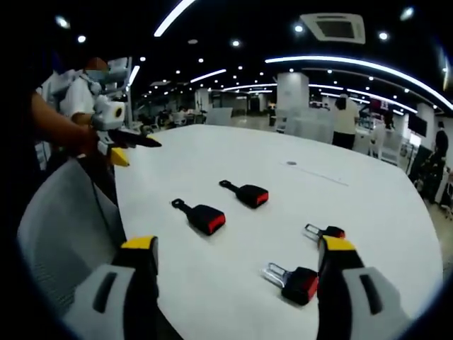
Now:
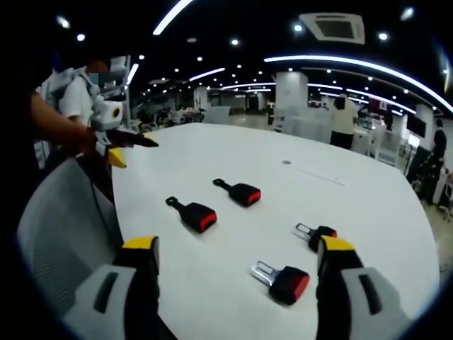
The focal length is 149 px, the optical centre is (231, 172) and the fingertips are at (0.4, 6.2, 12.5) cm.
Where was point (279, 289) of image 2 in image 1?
[291, 290]
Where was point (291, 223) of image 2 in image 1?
[301, 224]
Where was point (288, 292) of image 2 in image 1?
[301, 293]
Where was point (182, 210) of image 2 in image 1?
[189, 212]
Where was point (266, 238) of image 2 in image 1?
[276, 239]
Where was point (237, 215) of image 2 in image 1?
[245, 217]
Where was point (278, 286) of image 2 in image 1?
[290, 287]
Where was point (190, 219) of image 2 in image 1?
[198, 221]
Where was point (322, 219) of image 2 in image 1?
[328, 218]
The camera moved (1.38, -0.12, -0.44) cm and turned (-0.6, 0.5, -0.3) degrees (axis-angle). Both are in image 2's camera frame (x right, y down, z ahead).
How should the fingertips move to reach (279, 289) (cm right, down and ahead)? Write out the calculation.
In image 1: (291, 290)
Lens distortion: too large to triangulate
Depth ~ 14.1 cm
Right of the camera ~ 6.1 cm
Down from the camera ~ 15.0 cm
From the fingertips = (right, down, depth) - fingertips = (6.1, 15.0, 14.1) - (0.4, 6.2, 12.5) = (5.7, 8.8, 1.6) cm
Is that point where the fingertips would close? no
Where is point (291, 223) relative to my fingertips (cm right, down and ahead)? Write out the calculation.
In image 1: (301, 224)
Lens distortion: too large to triangulate
Depth ~ 28.5 cm
Right of the camera ~ 12.8 cm
Down from the camera ~ 10.8 cm
From the fingertips = (right, down, depth) - fingertips = (12.8, 10.8, 28.5) - (0.4, 6.2, 12.5) = (12.4, 4.6, 16.0) cm
Is that point where the fingertips would close? no
